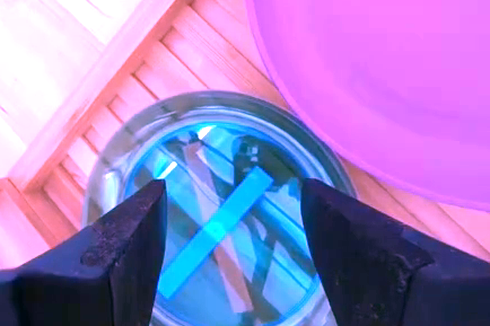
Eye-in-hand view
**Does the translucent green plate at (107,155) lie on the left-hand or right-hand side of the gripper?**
Left

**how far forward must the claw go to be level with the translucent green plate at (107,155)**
Roughly 0.100 meters

